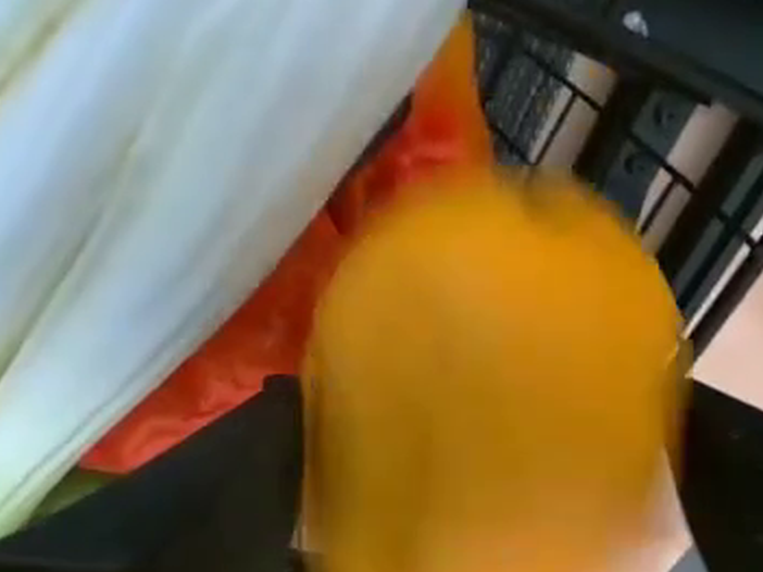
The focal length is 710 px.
Input: A mislabeled point sits on the round orange citrus although it was supposed to mark the leek. Is the mistake an offset to the left or right?
Options: left | right
Output: right
Input: To move the leek off the picture by the shortest route, should it be slid left or right?
Options: left | right
Output: left
Input: If the image were displayed upside down on a monitor, which of the round orange citrus or the leek would a viewer see further down the screen?
Options: the leek | the round orange citrus
Output: the leek
